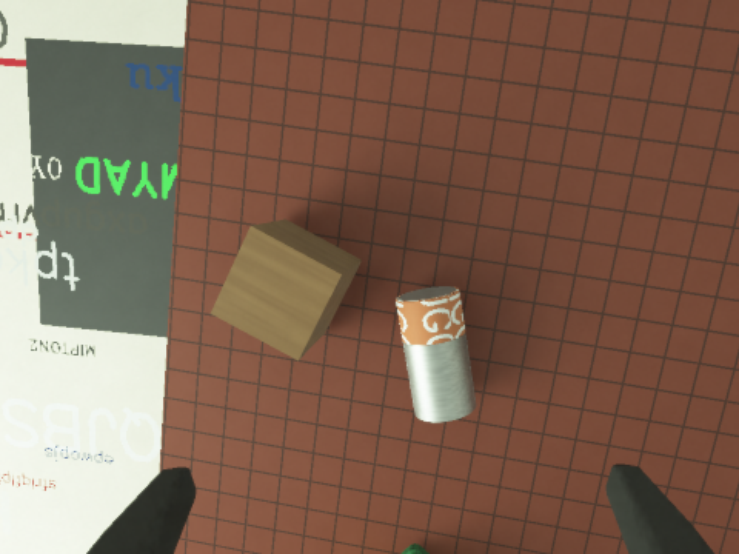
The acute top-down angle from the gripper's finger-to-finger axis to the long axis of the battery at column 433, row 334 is 80°.
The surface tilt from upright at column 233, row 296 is 90°.
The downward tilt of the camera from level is 75°.
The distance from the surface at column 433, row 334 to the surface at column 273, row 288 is 6.2 cm.
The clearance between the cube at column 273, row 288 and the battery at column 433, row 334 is 2.1 cm.
